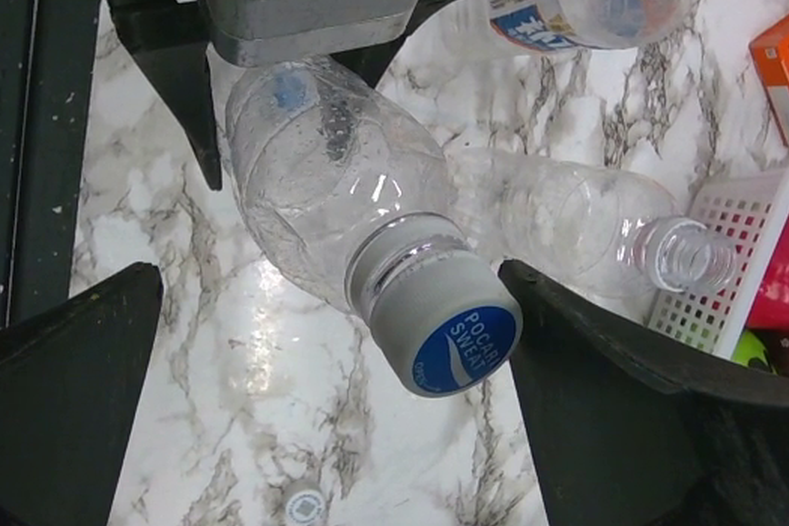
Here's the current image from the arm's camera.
<question>The basket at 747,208 right of the gripper? (yes/no)</question>
<answer>Yes</answer>
<question>The whitish round plastic cap at 304,498 right of the gripper? (yes/no)</question>
<answer>No</answer>
<question>8 cm forward along the gripper axis — would that still leave it short of the basket? (yes/no)</question>
<answer>Yes</answer>
<question>By how much should the gripper move forward to bring its tips level with the labelled bottle at 343,190?</question>
<answer>1.5 cm from the fingertips.</answer>
<question>fingertips to the whitish round plastic cap at 304,498, forward component along the approach axis only?</question>
<answer>Looks like 2.7 cm.</answer>
